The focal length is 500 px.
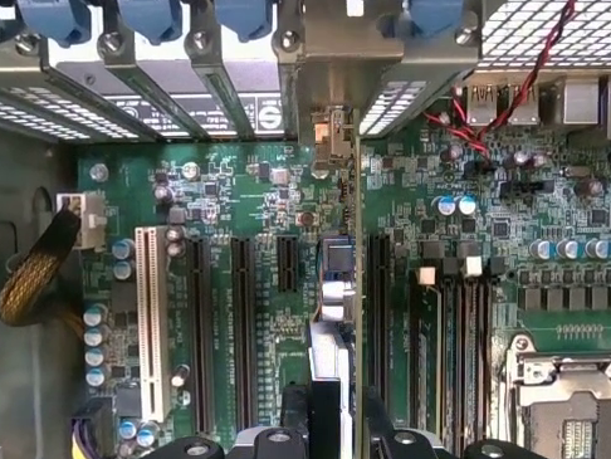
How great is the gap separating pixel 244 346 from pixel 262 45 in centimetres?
14.5

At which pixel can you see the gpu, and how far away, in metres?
(336, 288), 0.163 metres

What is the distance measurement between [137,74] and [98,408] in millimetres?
153

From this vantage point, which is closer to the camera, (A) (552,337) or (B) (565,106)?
(B) (565,106)

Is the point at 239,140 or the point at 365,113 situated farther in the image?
the point at 239,140

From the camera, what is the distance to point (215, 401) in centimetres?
22.6

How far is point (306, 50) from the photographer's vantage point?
0.114 meters

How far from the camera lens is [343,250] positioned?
0.161 m

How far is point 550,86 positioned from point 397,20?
0.124 meters

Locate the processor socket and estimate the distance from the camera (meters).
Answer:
[578,425], 0.230 meters

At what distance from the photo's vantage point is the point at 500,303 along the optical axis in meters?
0.230

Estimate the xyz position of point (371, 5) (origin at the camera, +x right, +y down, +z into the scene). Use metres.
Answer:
(0.015, -0.050, 0.114)

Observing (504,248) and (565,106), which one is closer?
(565,106)

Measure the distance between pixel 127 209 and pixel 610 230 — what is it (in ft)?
0.726

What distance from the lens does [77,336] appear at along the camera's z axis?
228 mm

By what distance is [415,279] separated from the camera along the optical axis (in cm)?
22.6

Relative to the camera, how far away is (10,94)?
134mm

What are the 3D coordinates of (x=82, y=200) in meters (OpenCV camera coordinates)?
(-0.091, -0.012, 0.201)

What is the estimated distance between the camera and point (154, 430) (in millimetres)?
222
